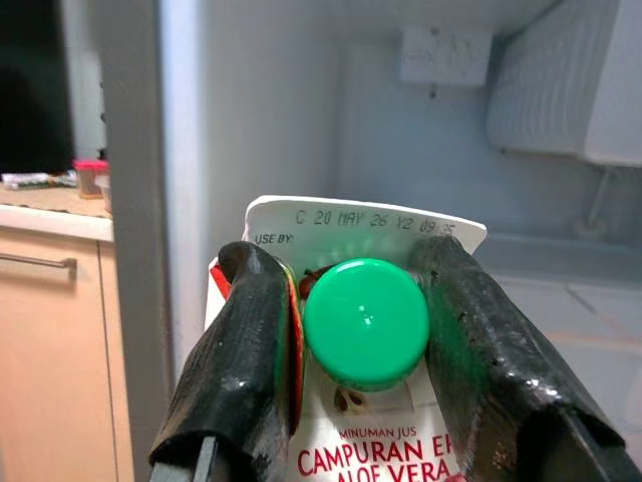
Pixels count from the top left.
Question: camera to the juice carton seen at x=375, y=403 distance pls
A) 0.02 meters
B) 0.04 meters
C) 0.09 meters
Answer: C

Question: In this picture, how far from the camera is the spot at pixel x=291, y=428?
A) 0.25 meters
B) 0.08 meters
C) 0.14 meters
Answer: B

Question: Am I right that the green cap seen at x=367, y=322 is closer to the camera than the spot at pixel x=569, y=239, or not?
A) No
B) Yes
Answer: B

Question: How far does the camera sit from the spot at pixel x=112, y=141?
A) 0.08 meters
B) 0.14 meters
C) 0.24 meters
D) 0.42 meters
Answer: B

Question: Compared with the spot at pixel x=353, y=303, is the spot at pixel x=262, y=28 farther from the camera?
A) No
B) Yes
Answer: B

